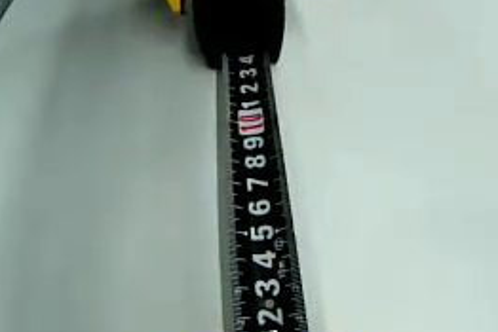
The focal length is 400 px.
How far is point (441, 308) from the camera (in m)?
0.127
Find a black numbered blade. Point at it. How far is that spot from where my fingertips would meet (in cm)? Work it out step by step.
Where the fingertips would meet: at (287, 326), depth ≈ 12.5 cm
Black numbered blade: at (265, 274), depth ≈ 12.9 cm
Forward = object depth - fingertip depth = 12.9 - 12.5 = 0.4 cm
Right of the fingertips ≈ -0.7 cm
Down from the fingertips ≈ -1.8 cm
Total distance = √(forward² + right² + down²) = √(0.4² + (-0.7)² + (-1.8)²) = 2.0 cm
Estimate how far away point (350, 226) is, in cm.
14.7
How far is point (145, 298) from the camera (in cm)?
13.4
